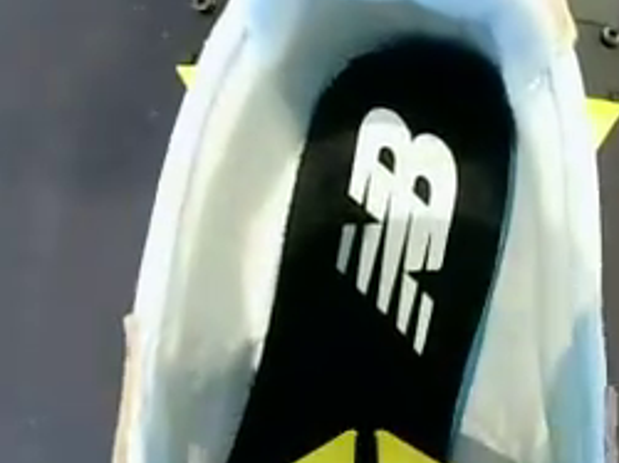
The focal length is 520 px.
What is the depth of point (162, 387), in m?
0.082
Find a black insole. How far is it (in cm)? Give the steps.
Position in the image: (392, 238)
Edge pixels: (283, 249), (485, 299)
Span in pixels = sqrt((485 - 283)**2 + (299 - 249)**2) = 208 px
True span ~ 5.3 cm
Distance = focal length * true span / span in pixels = 520 * 5.3 / 208 = 13.2 cm
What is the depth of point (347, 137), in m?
0.133
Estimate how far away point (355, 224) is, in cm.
13.3
